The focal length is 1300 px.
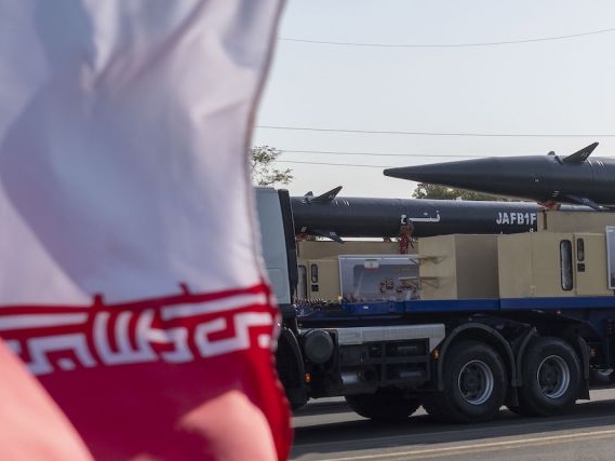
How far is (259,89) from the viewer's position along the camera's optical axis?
2631mm

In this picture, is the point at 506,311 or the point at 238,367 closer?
the point at 238,367

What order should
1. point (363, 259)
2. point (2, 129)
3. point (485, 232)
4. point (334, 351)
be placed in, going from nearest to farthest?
point (2, 129) → point (334, 351) → point (363, 259) → point (485, 232)

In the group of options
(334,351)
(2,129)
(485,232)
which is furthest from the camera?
(485,232)

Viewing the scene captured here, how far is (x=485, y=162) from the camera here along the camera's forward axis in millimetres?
21171

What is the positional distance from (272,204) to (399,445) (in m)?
2.95

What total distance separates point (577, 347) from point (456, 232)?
8881mm

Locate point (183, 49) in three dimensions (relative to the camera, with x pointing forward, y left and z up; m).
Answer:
(2.61, 0.24, 0.36)

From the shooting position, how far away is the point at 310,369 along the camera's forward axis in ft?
49.8

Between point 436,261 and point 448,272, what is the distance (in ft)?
0.88

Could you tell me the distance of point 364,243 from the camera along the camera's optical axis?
2447 centimetres

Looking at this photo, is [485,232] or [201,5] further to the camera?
[485,232]

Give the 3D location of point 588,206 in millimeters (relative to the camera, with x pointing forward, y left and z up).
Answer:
(20679, -4494, 383)

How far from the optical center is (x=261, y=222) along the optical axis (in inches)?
547

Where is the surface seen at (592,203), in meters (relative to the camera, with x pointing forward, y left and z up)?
(21.00, -4.63, 0.44)

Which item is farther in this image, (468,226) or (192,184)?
(468,226)

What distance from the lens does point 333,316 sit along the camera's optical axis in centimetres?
1563

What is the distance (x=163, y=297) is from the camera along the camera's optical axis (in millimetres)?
2615

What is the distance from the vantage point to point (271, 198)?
1432 centimetres

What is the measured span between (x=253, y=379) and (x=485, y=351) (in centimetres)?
1406

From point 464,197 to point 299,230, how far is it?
4666 centimetres

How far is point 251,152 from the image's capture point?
8.90 feet

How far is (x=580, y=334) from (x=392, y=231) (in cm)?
776
